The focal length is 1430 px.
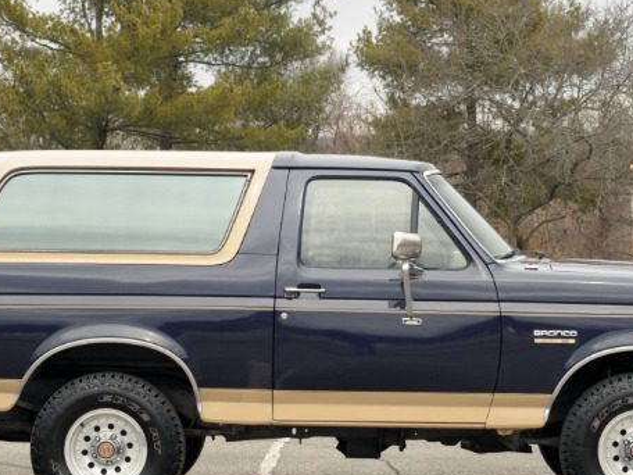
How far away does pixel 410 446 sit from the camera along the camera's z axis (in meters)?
11.5

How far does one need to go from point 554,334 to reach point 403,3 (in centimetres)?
3197

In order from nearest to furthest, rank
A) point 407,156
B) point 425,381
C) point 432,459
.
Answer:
point 425,381 < point 432,459 < point 407,156

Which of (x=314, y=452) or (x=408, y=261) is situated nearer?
(x=408, y=261)

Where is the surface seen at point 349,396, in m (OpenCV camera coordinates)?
(0.18, 0.89, 8.00)

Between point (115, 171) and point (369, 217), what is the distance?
4.98 ft

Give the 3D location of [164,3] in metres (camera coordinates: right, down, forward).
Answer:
(-3.55, -5.46, 33.38)

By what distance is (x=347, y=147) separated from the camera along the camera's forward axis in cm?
4824

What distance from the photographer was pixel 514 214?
120ft

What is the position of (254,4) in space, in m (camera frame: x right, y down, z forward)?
(-1.64, -6.19, 38.03)

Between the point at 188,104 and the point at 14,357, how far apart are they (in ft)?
85.5

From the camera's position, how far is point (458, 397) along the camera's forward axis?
26.2 feet

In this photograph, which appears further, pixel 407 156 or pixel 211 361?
pixel 407 156

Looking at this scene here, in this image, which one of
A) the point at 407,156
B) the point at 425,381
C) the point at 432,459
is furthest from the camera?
the point at 407,156

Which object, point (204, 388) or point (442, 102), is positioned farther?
point (442, 102)

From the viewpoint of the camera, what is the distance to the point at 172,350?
26.1 ft

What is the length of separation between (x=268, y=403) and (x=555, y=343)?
1643 millimetres

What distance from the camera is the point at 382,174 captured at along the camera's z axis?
8.30m

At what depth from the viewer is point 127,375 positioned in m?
8.18

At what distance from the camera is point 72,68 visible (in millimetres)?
34712

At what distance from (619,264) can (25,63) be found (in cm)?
2762

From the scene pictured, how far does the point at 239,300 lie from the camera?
316 inches

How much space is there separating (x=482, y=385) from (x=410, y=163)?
140 centimetres
